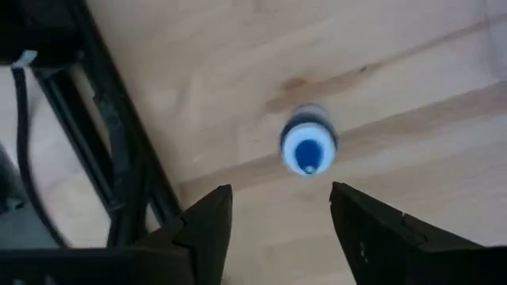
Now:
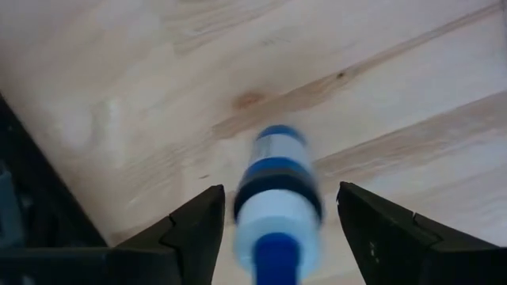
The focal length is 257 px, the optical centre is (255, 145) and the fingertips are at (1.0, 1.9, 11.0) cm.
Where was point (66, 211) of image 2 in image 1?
[151, 160]
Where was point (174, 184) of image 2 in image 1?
[232, 145]
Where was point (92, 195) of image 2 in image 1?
[168, 151]
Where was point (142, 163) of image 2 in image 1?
[210, 128]
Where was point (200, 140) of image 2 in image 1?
[254, 112]
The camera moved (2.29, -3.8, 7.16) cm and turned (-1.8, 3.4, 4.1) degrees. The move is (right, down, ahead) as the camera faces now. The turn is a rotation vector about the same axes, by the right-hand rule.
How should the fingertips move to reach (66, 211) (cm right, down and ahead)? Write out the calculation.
In image 1: (151, 160)
Lens distortion: small
Corrected for the turn = (151, 160) rotated by (1.8, -3.4, -4.1) degrees = (134, 160)
Shift in x = 134 − 66 = 68 px
Pixels from centre = 134 − 255 = -121 px
Depth = (focal length × move right − pixels from centre × move ahead) / shift = (257 × 2.29 − (-121) × 7.16) / 68 = (588.53 − (-866.36)) / 68 = 1454.89 / 68 = 21.4 cm
Right of the camera ≈ -15.9 cm
Down from the camera ≈ 5.6 cm
Offset = (right, down, depth) − fingertips = (-15.9, 5.6, 21.4) − (1.0, 1.9, 11.0) = (-16.9, 3.7, 10.4) cm
Would closing now pinch that exact spot? no
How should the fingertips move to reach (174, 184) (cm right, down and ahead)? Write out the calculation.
In image 1: (232, 145)
Lens distortion: small
Corrected for the turn = (232, 145) rotated by (1.8, -3.4, -4.1) degrees = (216, 139)
Shift in y = 139 − 184 = -45 px
Pixels from centre = 139 − 145 = -6 px
Depth = (focal length × move down − pixels from centre × move ahead) / shift = (257 × (-3.8) − (-6) × 7.16) / (-45) = (-976.6 − (-42.96)) / (-45) = -933.64 / (-45) = 20.7 cm
Right of the camera = (x − centre x) × depth / focal length = (174 − 255) × 20.7 / 257 = -6.5 cm
Down from the camera = (y − centre y) × depth / focal length = (184 − 145) × 20.7 / 257 = 3.1 cm
Offset = (right, down, depth) − fingertips = (-6.5, 3.1, 20.7) − (1.0, 1.9, 11.0) = (-7.5, 1.2, 9.7) cm
Would closing now pinch that exact spot? no
